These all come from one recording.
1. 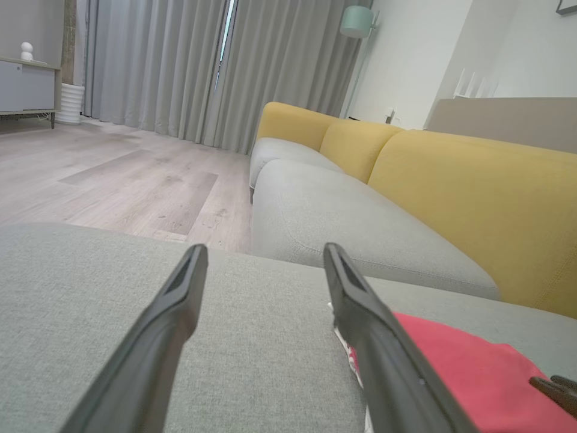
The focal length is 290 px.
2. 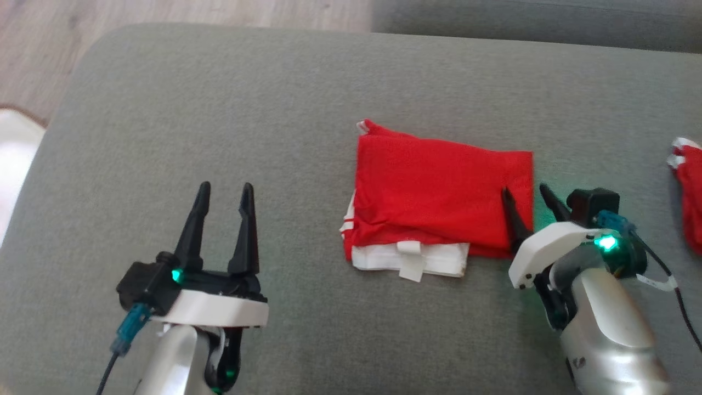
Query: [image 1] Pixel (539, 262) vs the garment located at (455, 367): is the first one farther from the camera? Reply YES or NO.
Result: YES
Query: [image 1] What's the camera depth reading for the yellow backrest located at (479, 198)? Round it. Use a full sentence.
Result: The depth of the yellow backrest located at (479, 198) is 0.9 meters.
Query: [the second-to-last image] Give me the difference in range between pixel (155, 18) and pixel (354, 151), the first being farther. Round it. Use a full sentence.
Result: Along the optical axis, pixel (155, 18) is offset behind pixel (354, 151) by 1.1 meters.
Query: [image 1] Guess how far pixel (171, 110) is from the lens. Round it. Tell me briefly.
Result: In camera coordinates, pixel (171, 110) has a depth of 3.4 meters.
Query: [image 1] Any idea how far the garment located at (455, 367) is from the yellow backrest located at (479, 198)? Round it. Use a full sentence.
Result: The direct distance between the garment located at (455, 367) and the yellow backrest located at (479, 198) works out to 0.8 meters.
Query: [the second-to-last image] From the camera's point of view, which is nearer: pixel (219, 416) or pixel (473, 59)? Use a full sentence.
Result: Weighing pixel (219, 416) against pixel (473, 59) for camera distance, the nearer is pixel (219, 416).
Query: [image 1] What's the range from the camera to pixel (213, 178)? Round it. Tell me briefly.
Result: The depth at pixel (213, 178) is 2.2 meters.
